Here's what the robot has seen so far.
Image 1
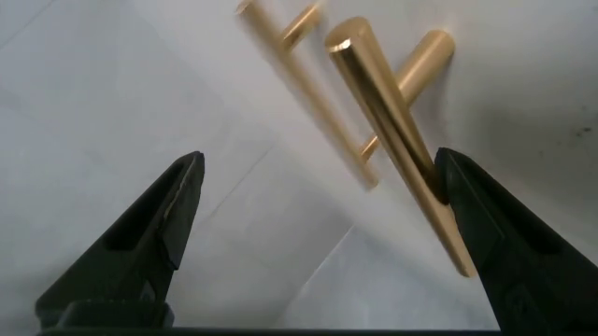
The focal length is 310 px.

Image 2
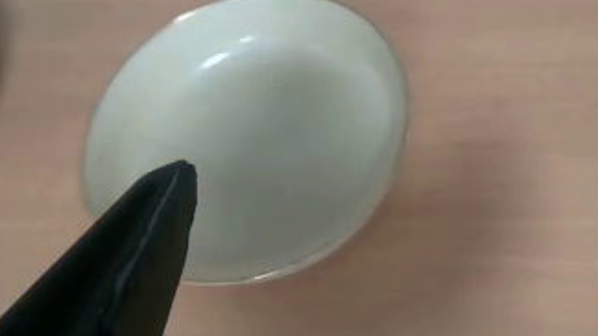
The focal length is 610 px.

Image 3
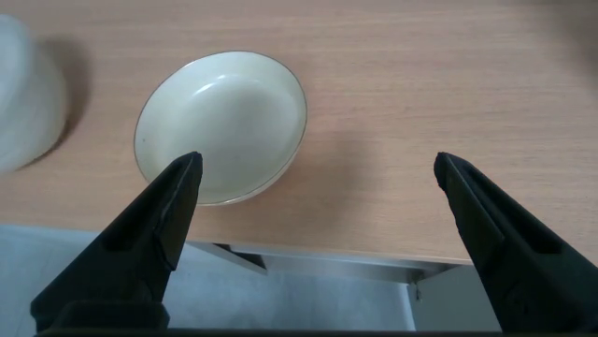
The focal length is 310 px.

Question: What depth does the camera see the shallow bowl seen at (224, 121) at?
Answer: 280 mm

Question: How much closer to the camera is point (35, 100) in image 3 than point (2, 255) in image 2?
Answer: 70 mm

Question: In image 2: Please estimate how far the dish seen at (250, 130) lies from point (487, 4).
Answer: 131 mm

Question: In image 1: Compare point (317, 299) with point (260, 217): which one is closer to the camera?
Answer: point (260, 217)

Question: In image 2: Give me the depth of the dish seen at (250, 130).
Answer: 297 mm

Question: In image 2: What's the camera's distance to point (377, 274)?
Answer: 248 mm

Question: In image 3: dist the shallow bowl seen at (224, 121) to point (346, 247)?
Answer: 154 mm

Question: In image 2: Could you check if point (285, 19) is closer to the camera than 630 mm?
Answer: yes

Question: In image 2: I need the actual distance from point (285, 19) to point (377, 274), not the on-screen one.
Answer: 133 mm

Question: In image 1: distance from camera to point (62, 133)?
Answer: 470 mm

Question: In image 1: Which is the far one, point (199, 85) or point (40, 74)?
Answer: point (199, 85)

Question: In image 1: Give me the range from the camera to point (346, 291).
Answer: 805 mm

